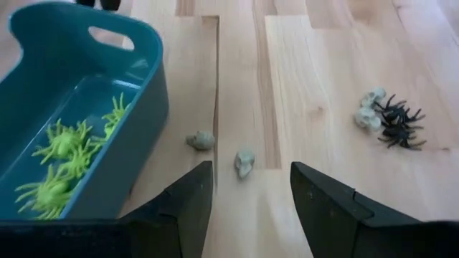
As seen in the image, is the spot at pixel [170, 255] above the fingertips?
No.
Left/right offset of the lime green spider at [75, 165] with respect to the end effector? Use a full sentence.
Seen from the wrist camera, the lime green spider at [75, 165] is offset from the fingertips by 0.110 metres left.
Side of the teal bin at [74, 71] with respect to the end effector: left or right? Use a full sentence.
Relative to the gripper, the teal bin is on the left.
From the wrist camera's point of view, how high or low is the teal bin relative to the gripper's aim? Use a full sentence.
According to the wrist camera, the teal bin sits relative to the claw's center line at 0.039 metres up.
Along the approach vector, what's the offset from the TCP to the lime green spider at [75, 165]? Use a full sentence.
Ignoring sideways offset, the lime green spider at [75, 165] is ahead of the fingertips along the tool axis by 0.034 metres.
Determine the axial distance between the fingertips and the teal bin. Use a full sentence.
In the gripper's forward direction, the gap from the tips to the teal bin measures 0.082 metres.
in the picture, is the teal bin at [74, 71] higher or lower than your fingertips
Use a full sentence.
The teal bin at [74, 71] is higher in the picture.
